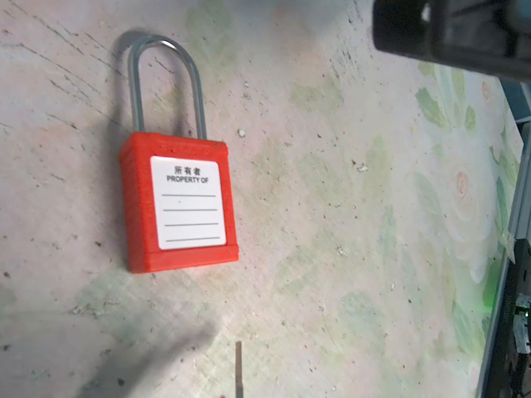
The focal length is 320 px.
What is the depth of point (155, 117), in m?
0.13
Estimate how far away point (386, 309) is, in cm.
21.4
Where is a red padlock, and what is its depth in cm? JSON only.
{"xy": [175, 174], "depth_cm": 11.4}
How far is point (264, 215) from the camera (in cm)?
16.2
